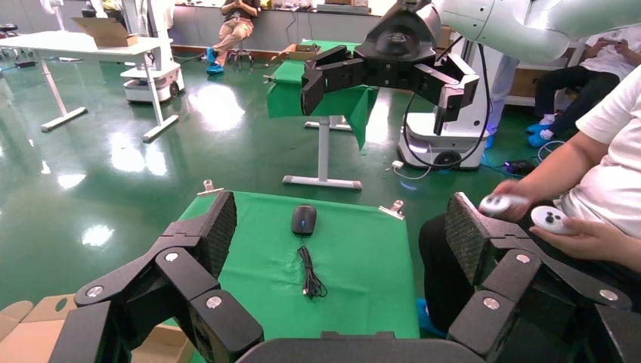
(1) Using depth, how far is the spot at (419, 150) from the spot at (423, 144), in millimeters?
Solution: 66 millimeters or so.
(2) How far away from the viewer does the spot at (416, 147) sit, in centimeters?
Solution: That's 286.3 centimeters.
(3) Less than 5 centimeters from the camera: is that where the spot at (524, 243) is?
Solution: no
